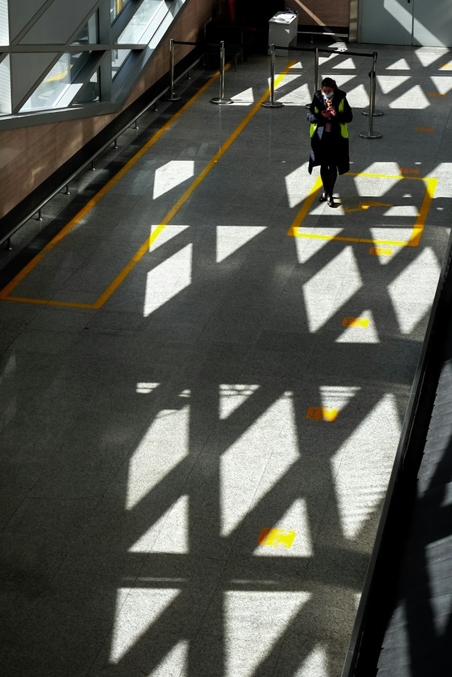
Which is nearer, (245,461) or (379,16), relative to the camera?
(245,461)

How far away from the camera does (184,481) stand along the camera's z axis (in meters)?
8.16

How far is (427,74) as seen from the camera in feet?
68.3

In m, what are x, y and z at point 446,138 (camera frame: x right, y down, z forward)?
(3.37, -3.06, 16.67)

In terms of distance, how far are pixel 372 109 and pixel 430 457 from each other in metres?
9.25

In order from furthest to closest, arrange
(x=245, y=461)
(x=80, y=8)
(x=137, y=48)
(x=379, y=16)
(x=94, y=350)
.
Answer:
(x=379, y=16) → (x=137, y=48) → (x=80, y=8) → (x=94, y=350) → (x=245, y=461)

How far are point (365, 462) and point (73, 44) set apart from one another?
8.85 m

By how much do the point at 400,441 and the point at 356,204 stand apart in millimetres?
6518

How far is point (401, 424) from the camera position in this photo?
8.88m

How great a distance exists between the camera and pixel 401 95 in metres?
19.1

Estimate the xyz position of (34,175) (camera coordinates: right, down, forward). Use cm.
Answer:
(-243, -207, 1388)

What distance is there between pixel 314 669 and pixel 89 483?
8.31 ft

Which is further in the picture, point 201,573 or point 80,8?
point 80,8

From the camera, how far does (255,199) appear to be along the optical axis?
14145mm

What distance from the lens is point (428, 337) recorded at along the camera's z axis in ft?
32.2

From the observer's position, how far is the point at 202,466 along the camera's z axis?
8.37 metres

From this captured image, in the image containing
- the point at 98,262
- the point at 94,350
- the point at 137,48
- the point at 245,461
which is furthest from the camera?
the point at 137,48

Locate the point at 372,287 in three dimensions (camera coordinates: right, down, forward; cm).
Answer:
(153, -53, 1150)

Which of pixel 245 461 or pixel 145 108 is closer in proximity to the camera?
pixel 245 461

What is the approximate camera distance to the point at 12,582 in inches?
277

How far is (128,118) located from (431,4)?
9.33m

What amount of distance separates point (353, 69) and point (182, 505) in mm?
14668

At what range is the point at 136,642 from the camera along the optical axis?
6491mm
